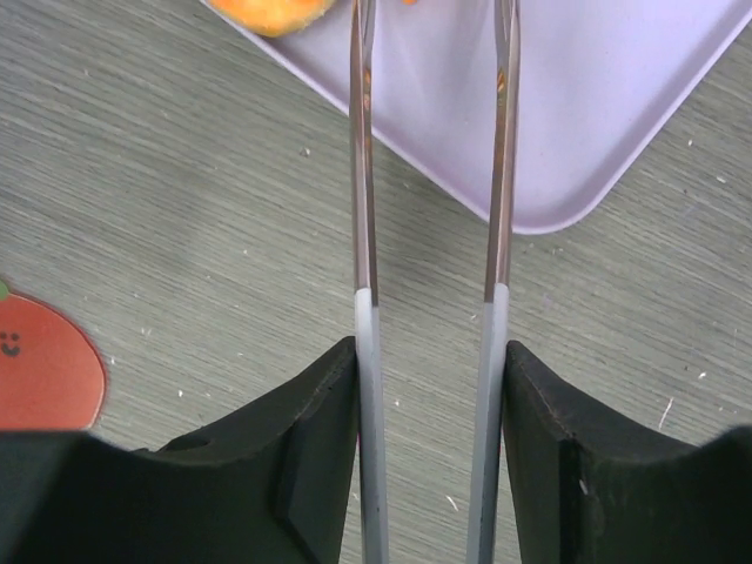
1. how much to nudge the hand left or right for the red coaster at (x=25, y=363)
Answer in inches. Round it. Count right as positive.
-8
2. Fingertips to the lilac plastic tray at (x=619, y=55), what's the distance? Answer in inches. Round it.
6
3. What's the approach-axis offset to the red coaster from the fingertips? Answer in inches. Round it.
2
